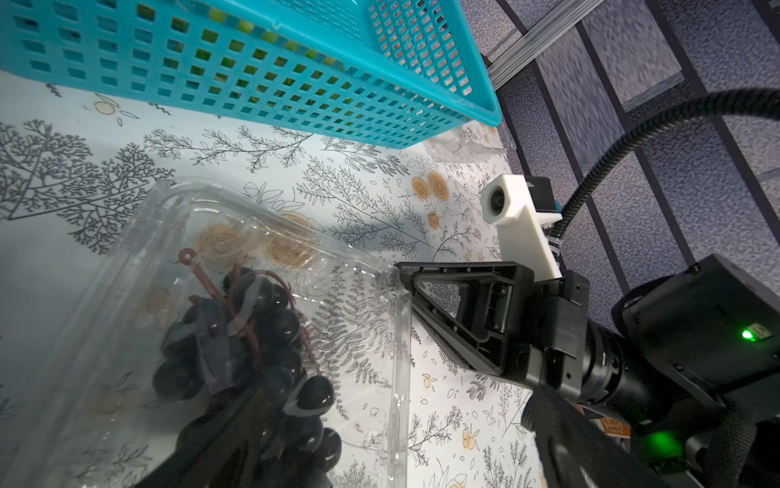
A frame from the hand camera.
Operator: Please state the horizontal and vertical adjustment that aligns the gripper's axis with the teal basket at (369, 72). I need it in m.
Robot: In gripper coordinates, pointing the fingers straight at the teal basket at (369, 72) calls for a shift of 0.013m to the left and 0.098m up.
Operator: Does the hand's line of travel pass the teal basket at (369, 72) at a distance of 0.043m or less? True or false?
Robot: False.
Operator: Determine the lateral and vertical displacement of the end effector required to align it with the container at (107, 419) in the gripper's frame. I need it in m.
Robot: In the gripper's own frame, pointing the fingers straight at the container at (107, 419) calls for a shift of 0.122m to the left and 0.027m down.
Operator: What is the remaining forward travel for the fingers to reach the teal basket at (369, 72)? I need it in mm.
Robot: Still 105mm.
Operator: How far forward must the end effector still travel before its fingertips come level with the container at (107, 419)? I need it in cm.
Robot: About 1.0cm.
